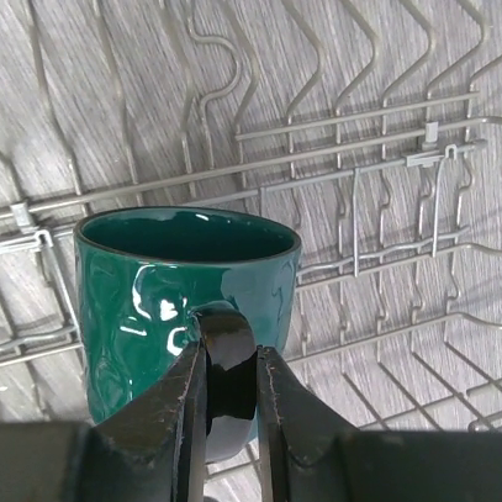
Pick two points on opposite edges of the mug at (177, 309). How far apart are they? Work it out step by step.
Real span ≈ 8.1 cm
Endpoints: (81, 318), (292, 299)
Span in the image = √((292 − 81)² + (318 − 299)²) = 212 px
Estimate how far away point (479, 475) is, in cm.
3.2
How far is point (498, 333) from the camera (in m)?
0.40
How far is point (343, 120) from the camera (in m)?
0.27
